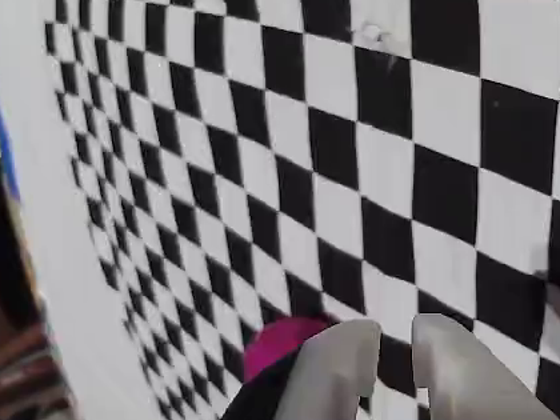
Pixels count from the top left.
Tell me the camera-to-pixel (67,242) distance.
Approx. 19.0 inches.
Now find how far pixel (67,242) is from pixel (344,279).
Approx. 12.6 inches.
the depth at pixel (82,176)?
Approx. 15.9 inches.
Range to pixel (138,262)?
Approx. 14.3 inches.
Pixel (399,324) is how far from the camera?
Approx. 7.7 inches.
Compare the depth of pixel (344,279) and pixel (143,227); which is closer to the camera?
Pixel (344,279).
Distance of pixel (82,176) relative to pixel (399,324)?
Approx. 10.2 inches.
